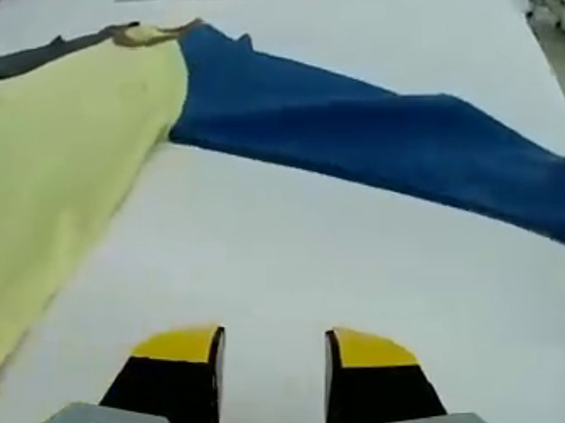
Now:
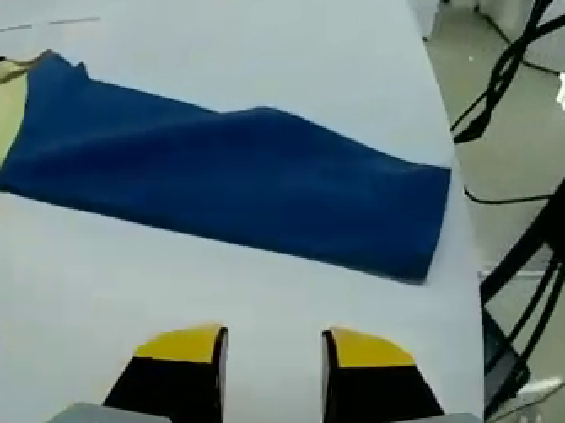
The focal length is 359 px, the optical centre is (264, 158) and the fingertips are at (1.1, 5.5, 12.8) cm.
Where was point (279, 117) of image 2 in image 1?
[453, 103]
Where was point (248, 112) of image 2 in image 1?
[429, 97]
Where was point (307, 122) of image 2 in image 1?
[476, 109]
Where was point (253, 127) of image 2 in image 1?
[428, 110]
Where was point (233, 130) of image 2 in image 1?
[409, 111]
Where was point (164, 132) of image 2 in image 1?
[346, 105]
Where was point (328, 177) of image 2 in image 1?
[487, 161]
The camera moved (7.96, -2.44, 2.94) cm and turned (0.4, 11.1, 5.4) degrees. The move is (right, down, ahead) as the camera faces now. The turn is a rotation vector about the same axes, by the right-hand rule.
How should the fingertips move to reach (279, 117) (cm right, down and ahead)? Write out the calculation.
Same point in image 1: (453, 103)
Lens distortion: too large to triangulate
Depth by eye ≈ 24.2 cm
Right of the camera = (x − centre x) × depth ÷ focal length = (279 − 264) × 24.2 ÷ 359 = 1.0 cm
Down from the camera = (y − centre y) × depth ÷ focal length = (117 − 158) × 24.2 ÷ 359 = -2.8 cm
Offset = (right, down, depth) − fingertips = (1.0, -2.8, 24.2) − (1.1, 5.5, 12.8) = (-0.1, -8.3, 11.4) cm
Between the fingers? no
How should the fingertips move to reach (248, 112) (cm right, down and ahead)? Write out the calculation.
Same point in image 1: (429, 97)
Lens distortion: too large to triangulate
Depth by eye ≈ 24.7 cm
Right of the camera = (x − centre x) × depth ÷ focal length = (248 − 264) × 24.7 ÷ 359 = -1.1 cm
Down from the camera = (y − centre y) × depth ÷ focal length = (112 − 158) × 24.7 ÷ 359 = -3.2 cm
Offset = (right, down, depth) − fingertips = (-1.1, -3.2, 24.7) − (1.1, 5.5, 12.8) = (-2.2, -8.7, 11.9) cm
Between the fingers? no
